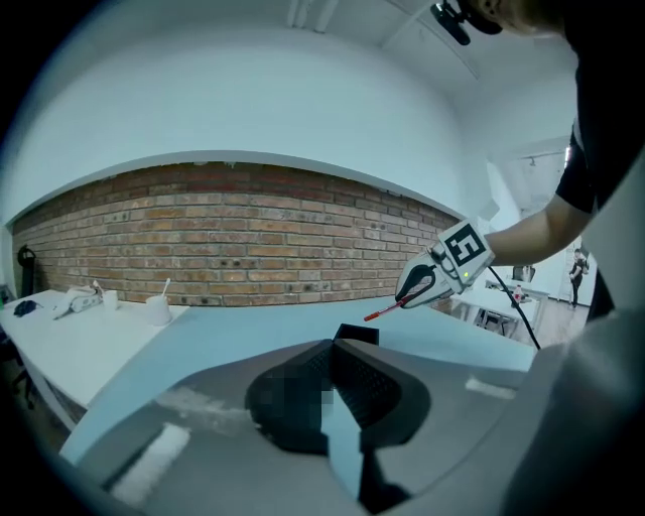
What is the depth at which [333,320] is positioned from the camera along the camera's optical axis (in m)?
0.573

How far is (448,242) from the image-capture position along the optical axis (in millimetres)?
205

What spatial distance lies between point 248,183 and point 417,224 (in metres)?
1.056

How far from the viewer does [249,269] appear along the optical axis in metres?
0.641

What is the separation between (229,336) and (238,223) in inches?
18.02

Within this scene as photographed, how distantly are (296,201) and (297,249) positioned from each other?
0.753 ft

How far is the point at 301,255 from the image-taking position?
716mm

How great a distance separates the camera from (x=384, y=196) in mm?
840

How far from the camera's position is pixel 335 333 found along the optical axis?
0.482 metres

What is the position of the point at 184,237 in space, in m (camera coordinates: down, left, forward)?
(-0.102, 0.618, 0.529)

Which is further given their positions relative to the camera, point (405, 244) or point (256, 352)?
point (405, 244)

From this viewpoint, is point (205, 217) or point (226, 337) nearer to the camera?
point (226, 337)

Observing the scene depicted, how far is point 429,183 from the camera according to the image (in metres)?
0.796

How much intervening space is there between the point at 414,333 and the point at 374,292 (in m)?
0.411

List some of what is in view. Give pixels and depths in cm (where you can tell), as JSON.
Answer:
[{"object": "pen holder", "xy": [357, 333], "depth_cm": 31.4}, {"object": "marker", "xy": [384, 311]}]

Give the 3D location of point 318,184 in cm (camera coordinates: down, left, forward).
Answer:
(-37.5, 2.9, 70.8)

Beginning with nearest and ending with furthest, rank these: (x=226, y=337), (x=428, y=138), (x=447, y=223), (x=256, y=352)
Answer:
(x=256, y=352) < (x=226, y=337) < (x=428, y=138) < (x=447, y=223)

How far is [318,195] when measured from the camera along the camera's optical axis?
0.713m
